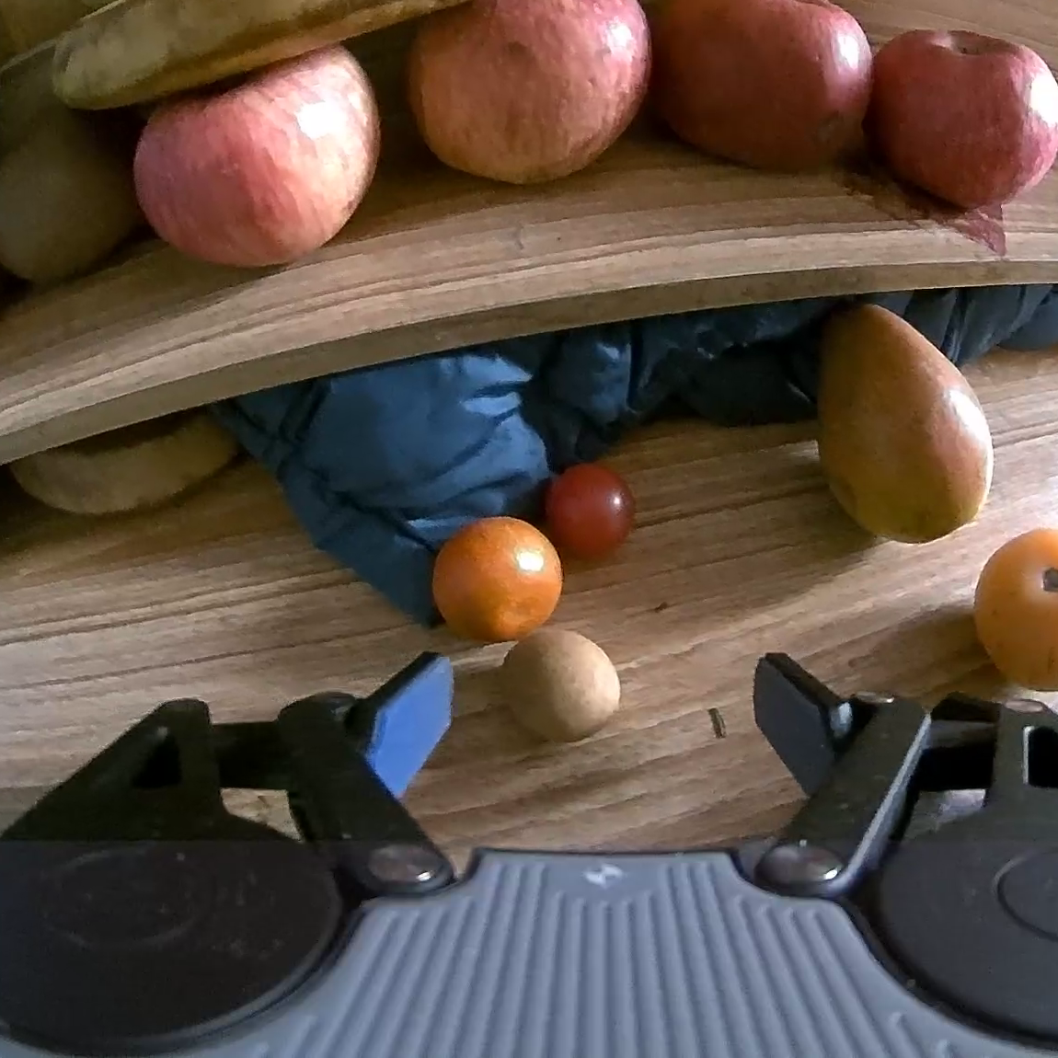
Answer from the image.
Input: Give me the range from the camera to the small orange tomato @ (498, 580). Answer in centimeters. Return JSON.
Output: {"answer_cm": 16.5}
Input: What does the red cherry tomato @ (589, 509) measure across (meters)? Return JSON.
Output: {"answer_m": 0.025}
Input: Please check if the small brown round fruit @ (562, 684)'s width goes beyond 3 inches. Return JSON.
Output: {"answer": false}
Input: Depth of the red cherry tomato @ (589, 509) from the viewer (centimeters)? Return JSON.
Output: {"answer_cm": 18.6}
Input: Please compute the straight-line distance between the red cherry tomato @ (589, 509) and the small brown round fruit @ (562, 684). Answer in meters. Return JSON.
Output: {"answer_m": 0.050}
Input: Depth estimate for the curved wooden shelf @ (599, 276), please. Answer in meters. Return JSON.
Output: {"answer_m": 0.163}
